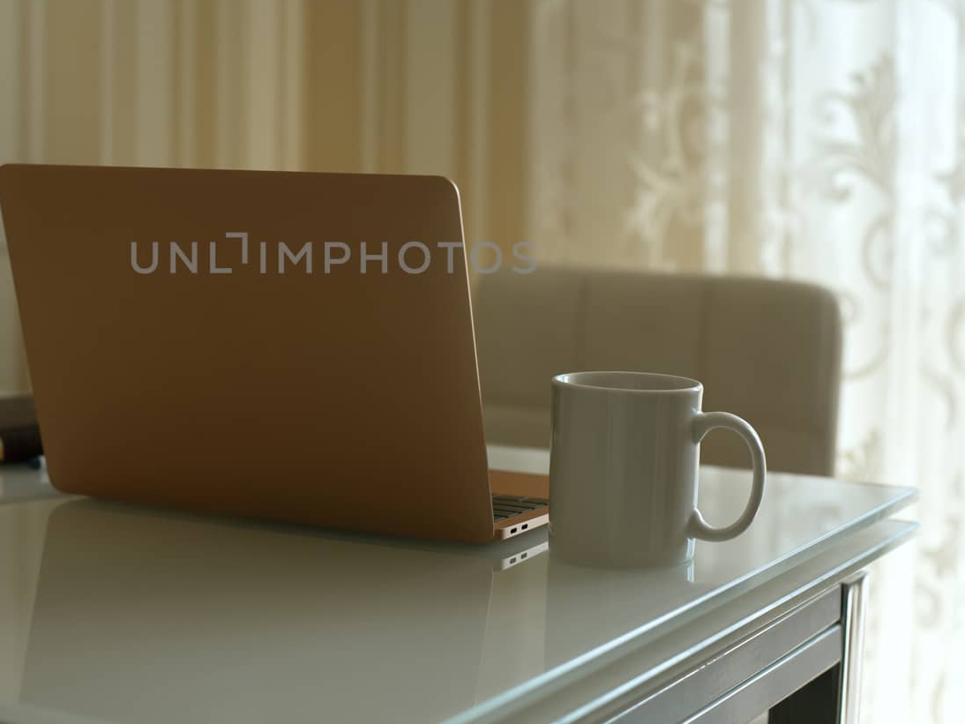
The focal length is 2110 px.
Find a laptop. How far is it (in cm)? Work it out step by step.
Pixel: (260, 347)
Edges: (11, 250), (544, 479)
Size in the image = sqrt((544 - 11)^2 + (479 - 250)^2) = 580 px
Real size: about 33.3 cm
Distance = focal length * real size / size in the image = 2110 * 33.3 / 580 = 121.1 cm
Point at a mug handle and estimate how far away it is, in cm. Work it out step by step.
Pixel: (758, 474)
Edges: (726, 540), (733, 414)
Size in the image = sqrt((733 - 726)^2 + (540 - 414)^2) = 126 px
Real size: about 6.8 cm
Distance = focal length * real size / size in the image = 2110 * 6.8 / 126 = 113.9 cm
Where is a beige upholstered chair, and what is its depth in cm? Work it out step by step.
Pixel: (671, 336)
Edges: (476, 328), (838, 373)
Size in the image = sqrt((838 - 476)^2 + (373 - 328)^2) = 365 px
Real size: about 33.1 cm
Distance = focal length * real size / size in the image = 2110 * 33.1 / 365 = 191.3 cm
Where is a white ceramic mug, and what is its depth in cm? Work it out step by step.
Pixel: (634, 467)
Edges: (620, 371), (648, 566)
Size in the image = sqrt((648 - 620)^2 + (566 - 371)^2) = 197 px
Real size: about 10.7 cm
Distance = focal length * real size / size in the image = 2110 * 10.7 / 197 = 114.6 cm
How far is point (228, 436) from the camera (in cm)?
123.3
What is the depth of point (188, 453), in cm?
125.4
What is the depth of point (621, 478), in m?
1.141
